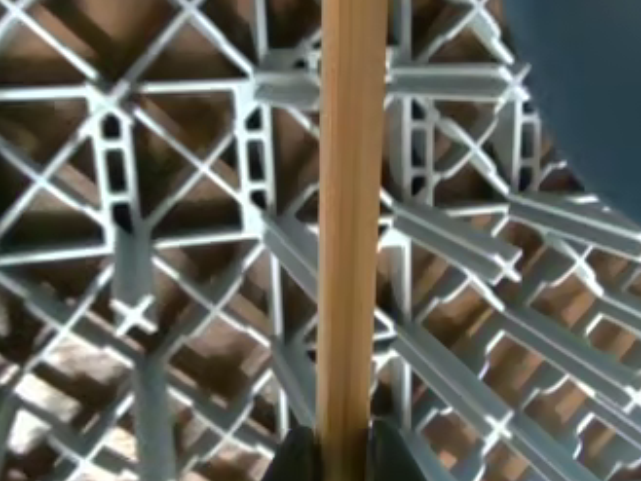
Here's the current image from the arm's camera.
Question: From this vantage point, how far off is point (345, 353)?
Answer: Estimated at 8.9 cm.

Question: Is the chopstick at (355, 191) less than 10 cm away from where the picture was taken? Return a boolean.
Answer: True

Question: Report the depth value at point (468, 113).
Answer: Close to 25.6 cm.

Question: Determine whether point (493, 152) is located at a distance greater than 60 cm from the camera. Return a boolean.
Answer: False

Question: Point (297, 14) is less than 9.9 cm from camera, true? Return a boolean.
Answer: False

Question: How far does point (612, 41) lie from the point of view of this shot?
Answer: 16.6 cm from the camera.

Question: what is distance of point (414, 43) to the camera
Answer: Depth: 24.5 cm.

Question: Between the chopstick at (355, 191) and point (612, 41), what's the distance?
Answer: They're about 12.0 cm apart.

